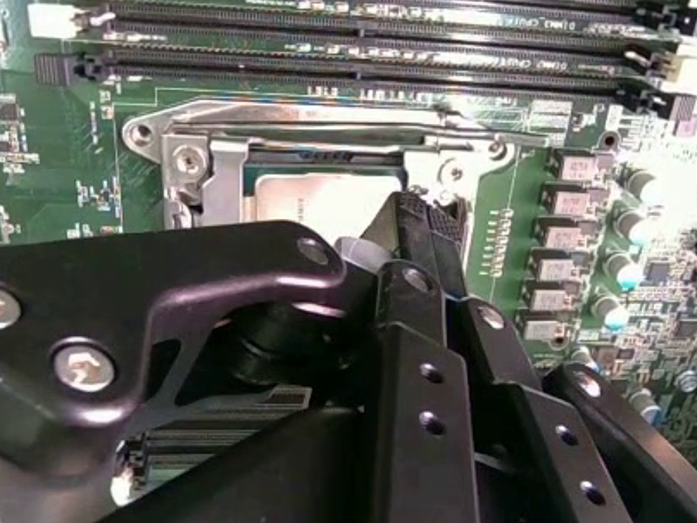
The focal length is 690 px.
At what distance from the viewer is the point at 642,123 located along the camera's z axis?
187mm

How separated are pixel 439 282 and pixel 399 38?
0.067 metres

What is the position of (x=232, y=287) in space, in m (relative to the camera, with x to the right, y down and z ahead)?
(-0.017, 0.004, 0.099)

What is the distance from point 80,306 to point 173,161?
9.8 centimetres

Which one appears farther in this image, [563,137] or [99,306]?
[563,137]

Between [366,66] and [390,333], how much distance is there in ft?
0.300

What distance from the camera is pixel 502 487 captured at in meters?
0.091

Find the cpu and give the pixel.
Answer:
(313,182)

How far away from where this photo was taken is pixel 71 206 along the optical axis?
18.2cm

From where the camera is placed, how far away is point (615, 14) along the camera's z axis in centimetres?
17.0

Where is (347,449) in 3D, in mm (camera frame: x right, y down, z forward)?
(0, 24, 86)

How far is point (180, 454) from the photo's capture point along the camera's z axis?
0.218 metres

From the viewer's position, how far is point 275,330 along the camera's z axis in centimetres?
11.1

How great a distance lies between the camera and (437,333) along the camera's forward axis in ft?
0.370

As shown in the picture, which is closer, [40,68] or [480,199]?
[40,68]

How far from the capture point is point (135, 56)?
0.535ft

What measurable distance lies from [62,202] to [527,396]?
0.135 metres

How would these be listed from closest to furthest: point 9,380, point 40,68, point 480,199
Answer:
point 9,380 → point 40,68 → point 480,199
